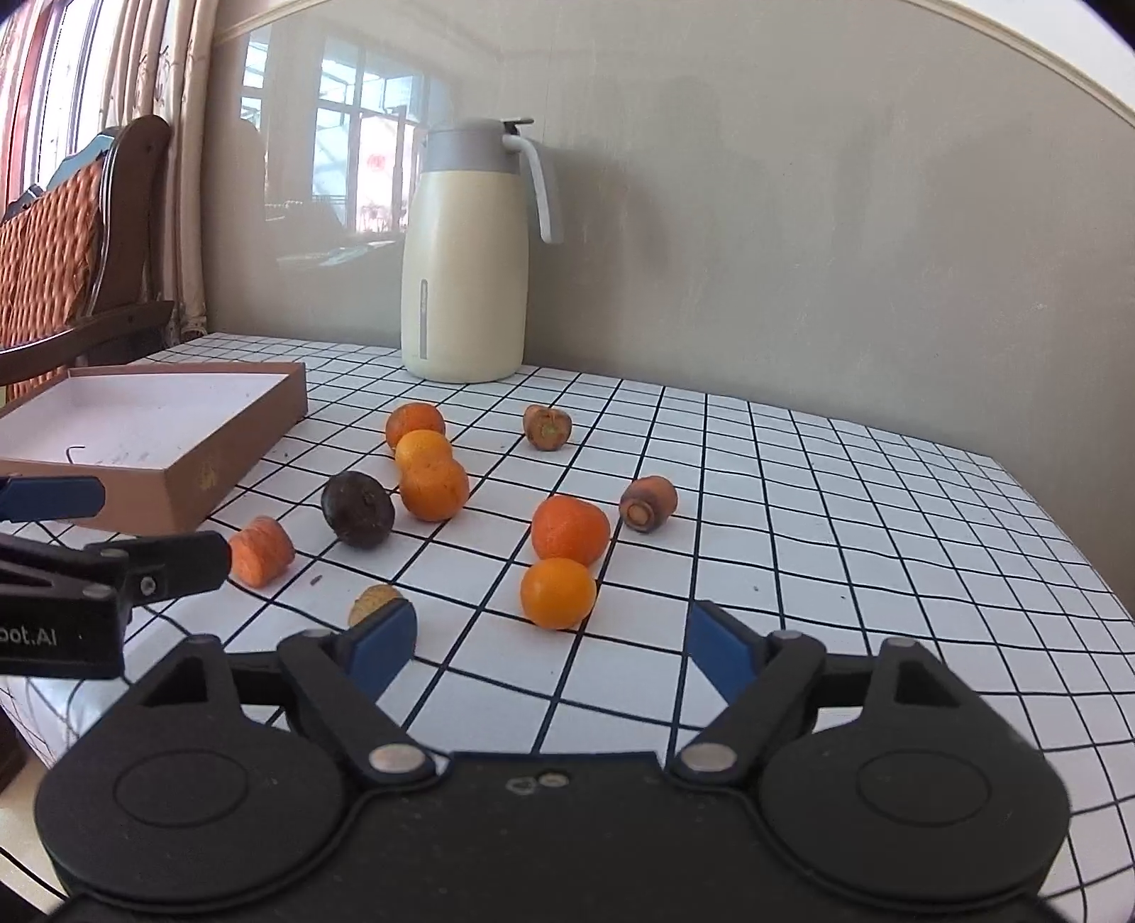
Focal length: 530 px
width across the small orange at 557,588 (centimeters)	3.2
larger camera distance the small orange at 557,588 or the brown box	brown box
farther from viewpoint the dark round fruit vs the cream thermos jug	cream thermos jug
